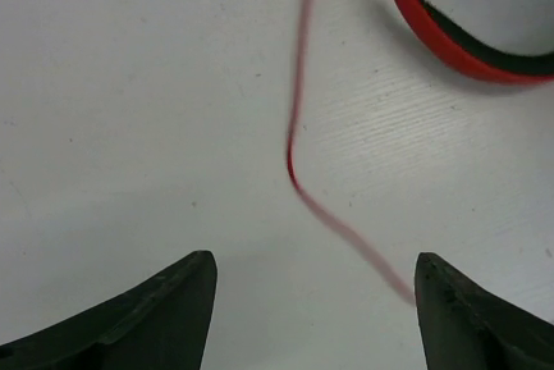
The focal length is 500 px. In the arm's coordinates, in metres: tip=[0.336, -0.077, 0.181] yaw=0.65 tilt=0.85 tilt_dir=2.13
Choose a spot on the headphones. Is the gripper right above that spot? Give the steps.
Headphones: at (454, 46)
Spot straight below the gripper: (298, 221)
Gap right in the image ≈ 0.098 m
Gap up in the image ≈ 0.109 m
Image right, in the arm's axes = (cos(yaw), sin(yaw)) = (cos(0.65), sin(0.65)) = (0.796, 0.605)
Image up, in the arm's axes = (-sin(yaw), cos(yaw)) = (-0.605, 0.796)
Move = gap right · image right + gap up · image up = 0.098 · (0.796, 0.605) + 0.109 · (-0.605, 0.796) = (0.012, 0.146) m
Target = tip + move = (0.336, -0.077) + (0.012, 0.146) = (0.348, 0.069) m
Length of the move = √(0.012² + 0.146²) = 0.146 m
Lined up (within 0.02 m)? 0.146 ≥ 0.02, so no
